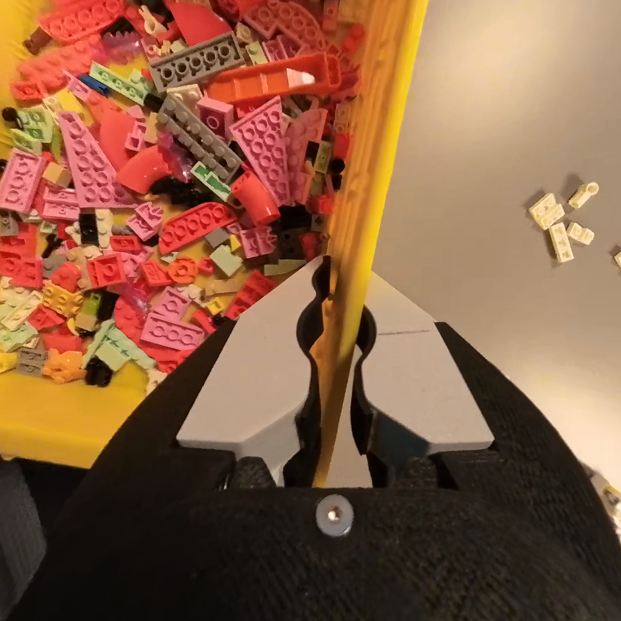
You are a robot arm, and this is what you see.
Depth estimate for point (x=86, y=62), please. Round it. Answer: 18 cm.
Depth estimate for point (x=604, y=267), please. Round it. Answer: 20 cm.
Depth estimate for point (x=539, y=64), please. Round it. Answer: 18 cm.
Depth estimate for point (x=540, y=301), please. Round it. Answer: 20 cm.
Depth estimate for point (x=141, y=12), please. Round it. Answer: 17 cm.
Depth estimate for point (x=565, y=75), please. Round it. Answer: 18 cm.
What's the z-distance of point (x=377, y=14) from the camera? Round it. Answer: 14 cm.
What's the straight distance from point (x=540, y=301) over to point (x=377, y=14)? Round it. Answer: 19 cm.
